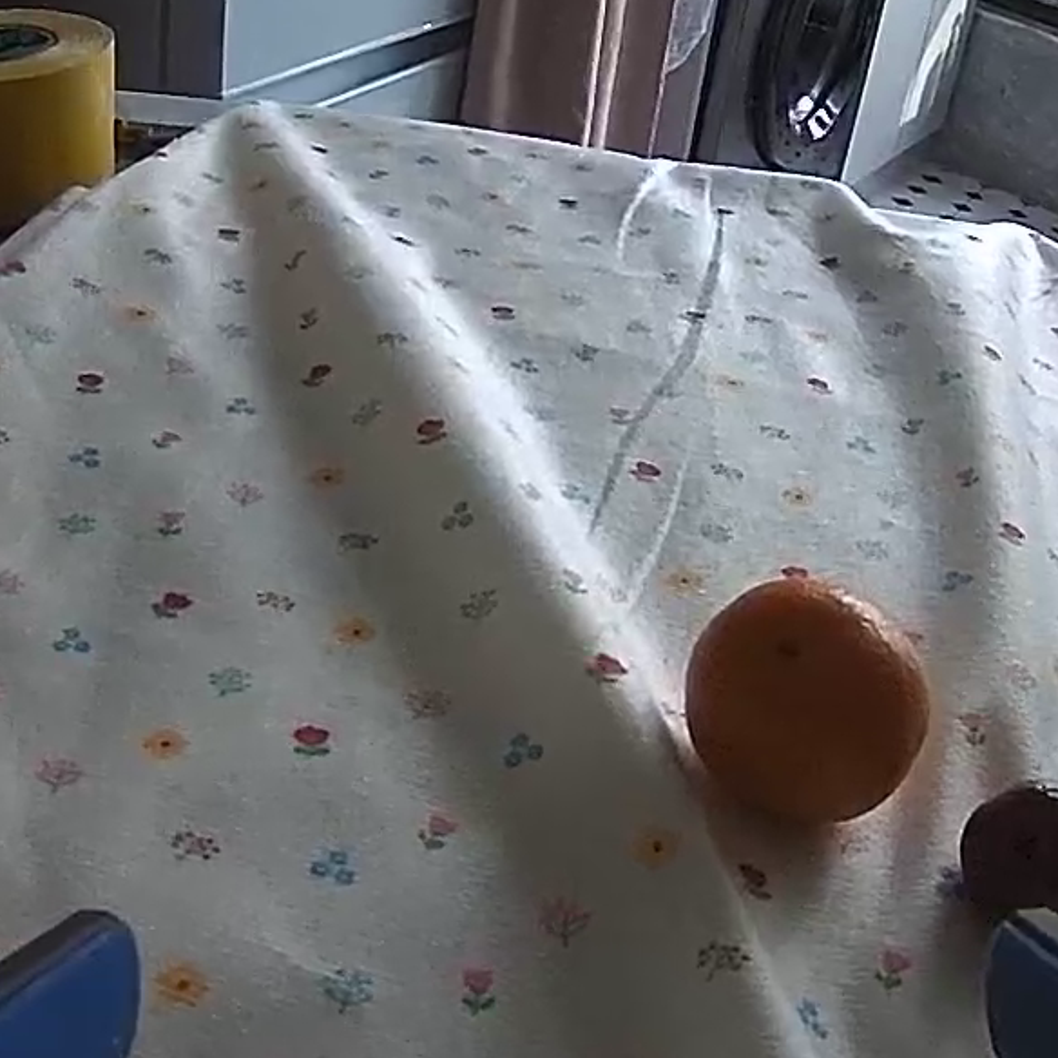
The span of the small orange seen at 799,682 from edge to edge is 0.043m.
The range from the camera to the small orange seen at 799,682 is 0.224m.
